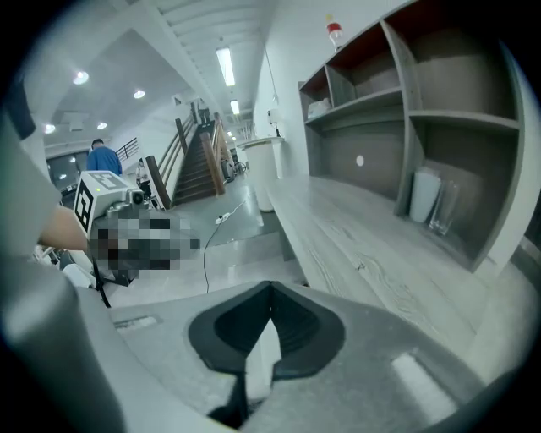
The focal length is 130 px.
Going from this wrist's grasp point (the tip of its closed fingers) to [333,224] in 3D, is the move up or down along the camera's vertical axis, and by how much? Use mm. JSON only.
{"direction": "up", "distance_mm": 34}

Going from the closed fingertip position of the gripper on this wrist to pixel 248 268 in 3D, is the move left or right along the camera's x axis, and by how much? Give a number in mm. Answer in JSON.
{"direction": "left", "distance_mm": 211}

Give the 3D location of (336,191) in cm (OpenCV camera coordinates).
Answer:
(28.8, -11.2, 51.7)

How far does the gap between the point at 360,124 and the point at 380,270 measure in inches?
23.49

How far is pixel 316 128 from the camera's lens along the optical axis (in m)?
0.69

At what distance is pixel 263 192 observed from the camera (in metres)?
1.36

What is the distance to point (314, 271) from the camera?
21.0 cm

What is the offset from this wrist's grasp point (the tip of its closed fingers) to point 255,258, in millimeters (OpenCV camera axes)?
(-141, 347, 1093)

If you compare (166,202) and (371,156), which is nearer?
(371,156)

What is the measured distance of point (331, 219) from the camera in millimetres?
340

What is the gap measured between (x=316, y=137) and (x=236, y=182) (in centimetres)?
293.6

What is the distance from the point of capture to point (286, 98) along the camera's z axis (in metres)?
1.03

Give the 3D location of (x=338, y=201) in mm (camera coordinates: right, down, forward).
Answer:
(244, -56, 428)

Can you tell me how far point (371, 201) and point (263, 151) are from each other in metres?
1.05

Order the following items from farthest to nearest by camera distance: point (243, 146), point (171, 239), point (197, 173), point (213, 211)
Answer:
point (197, 173) → point (213, 211) → point (243, 146) → point (171, 239)

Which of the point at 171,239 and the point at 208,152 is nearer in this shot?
the point at 171,239

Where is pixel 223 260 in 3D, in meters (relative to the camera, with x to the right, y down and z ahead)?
(-0.450, 0.408, 1.138)

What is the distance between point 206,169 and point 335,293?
3.51 metres

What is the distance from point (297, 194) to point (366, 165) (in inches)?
13.95

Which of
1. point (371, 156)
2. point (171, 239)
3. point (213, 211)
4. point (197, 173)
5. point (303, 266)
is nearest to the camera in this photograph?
point (171, 239)

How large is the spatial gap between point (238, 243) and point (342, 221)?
0.93m

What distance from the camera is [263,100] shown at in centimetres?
189.6

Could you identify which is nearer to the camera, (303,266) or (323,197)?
(303,266)

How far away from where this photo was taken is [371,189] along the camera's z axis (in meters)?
0.48

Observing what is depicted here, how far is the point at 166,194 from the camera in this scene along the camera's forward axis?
2462 millimetres

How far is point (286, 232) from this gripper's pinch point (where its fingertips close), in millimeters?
228

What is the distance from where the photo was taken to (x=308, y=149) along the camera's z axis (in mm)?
749
